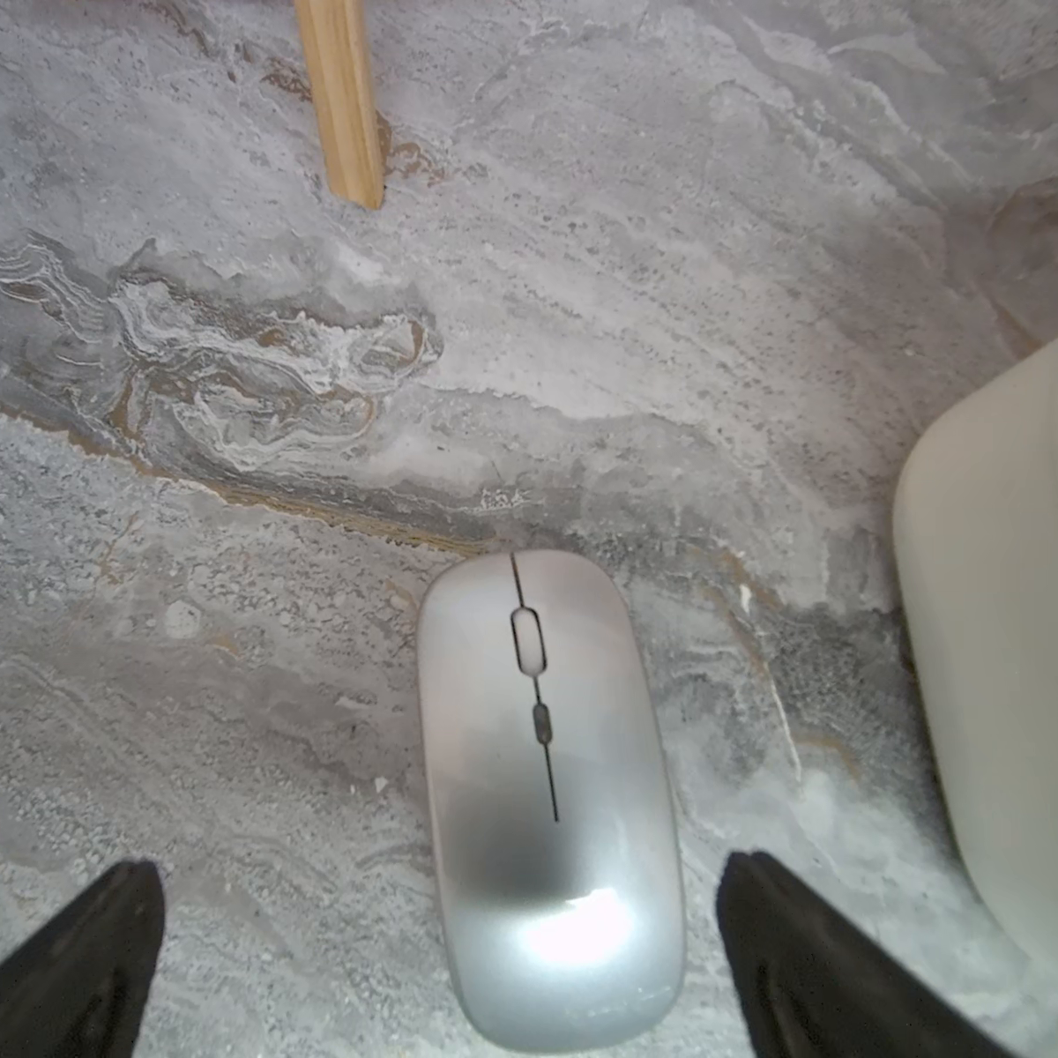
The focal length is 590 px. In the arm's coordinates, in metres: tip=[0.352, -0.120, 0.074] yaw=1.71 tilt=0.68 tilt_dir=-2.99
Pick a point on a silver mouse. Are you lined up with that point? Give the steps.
Silver mouse: at (548, 786)
Spot straight below the gripper: (443, 819)
Gap right in the picture ≈ 0.024 m
Gap up in the picture ≈ 0.007 m
Picture right, in the arm's axes = (cos(yaw), sin(yaw)) = (cos(1.71), sin(1.71)) = (-0.139, 0.990)
Picture up, in the arm's axes = (-sin(yaw), cos(yaw)) = (-0.990, -0.139)
Move = gap right × picture right + gap up × picture up = 0.024 × (-0.139, 0.990) + 0.007 × (-0.990, -0.139) = (-0.010, 0.023) m
Goal = tip + move = (0.352, -0.120) + (-0.010, 0.023) = (0.342, -0.097) m
Length of the move = √((-0.010)² + 0.023²) = 0.025 m
Lined up (within 0.02 m)? 0.025 ≥ 0.02, so no
